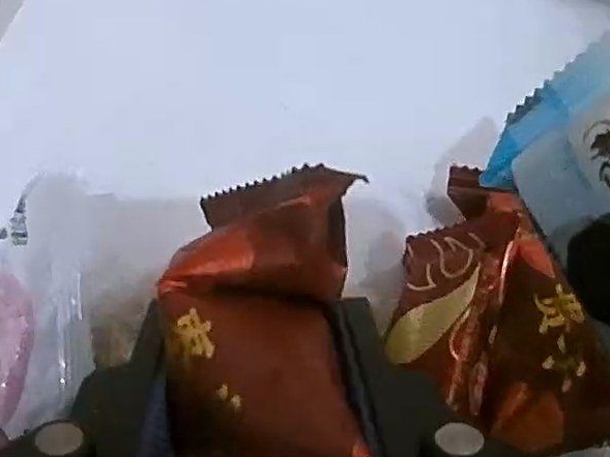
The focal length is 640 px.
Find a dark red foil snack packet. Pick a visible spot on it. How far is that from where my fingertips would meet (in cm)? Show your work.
Where the fingertips would meet: at (252, 321), depth ≈ 13.1 cm
Dark red foil snack packet: at (263, 373), depth ≈ 8.9 cm
Forward = object depth - fingertip depth = 8.9 - 13.1 = -4.2 cm
Right of the fingertips ≈ 0.2 cm
Down from the fingertips ≈ -0.3 cm
Straight-line distance = sqrt(forward^2 + right^2 + down^2) = sqrt((-4.2)^2 + 0.2^2 + (-0.3)^2) = 4.2 cm
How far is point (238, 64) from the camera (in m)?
0.194
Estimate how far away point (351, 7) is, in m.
0.206
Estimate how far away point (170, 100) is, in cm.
18.7
